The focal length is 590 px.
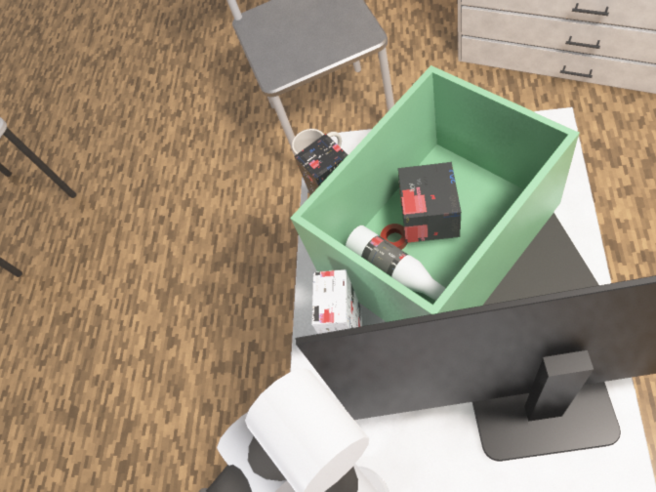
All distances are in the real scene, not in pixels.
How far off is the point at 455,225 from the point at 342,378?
0.476 meters

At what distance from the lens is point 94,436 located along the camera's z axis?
1.921 metres

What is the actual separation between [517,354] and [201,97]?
214.6 centimetres

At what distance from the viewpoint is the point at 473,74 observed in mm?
2317

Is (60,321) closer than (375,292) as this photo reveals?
No

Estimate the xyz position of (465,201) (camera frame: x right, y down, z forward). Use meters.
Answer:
(0.280, -0.091, 1.193)

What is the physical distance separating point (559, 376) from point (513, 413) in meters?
0.265

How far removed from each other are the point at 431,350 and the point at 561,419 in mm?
412

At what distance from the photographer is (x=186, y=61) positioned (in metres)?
2.692

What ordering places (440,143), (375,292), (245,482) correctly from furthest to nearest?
(440,143) > (375,292) > (245,482)

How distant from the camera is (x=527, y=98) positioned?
2211 millimetres

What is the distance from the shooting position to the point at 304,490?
51.2 centimetres

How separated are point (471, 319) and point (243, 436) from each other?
0.281 meters

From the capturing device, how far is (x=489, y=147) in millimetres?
1149

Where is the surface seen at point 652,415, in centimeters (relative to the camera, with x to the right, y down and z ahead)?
(90.0, 47.0, 161.7)

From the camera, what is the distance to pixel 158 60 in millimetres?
2738

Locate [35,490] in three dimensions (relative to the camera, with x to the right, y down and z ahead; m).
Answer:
(-0.932, 0.779, 1.876)

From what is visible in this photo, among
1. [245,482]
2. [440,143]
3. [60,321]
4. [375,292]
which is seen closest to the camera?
[245,482]

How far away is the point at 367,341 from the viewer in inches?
24.90

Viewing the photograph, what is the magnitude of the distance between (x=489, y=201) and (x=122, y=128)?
1901 millimetres

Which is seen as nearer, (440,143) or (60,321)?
(440,143)

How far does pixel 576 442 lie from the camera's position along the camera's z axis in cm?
93.7
